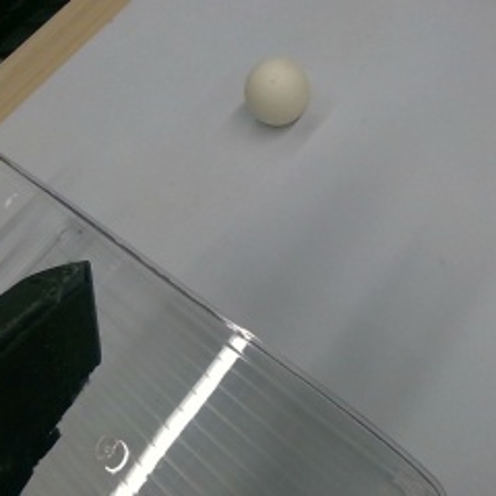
<question>Could a parallel gripper set to 7 cm close around the ball?
(a) Yes
(b) No</question>
<answer>a</answer>
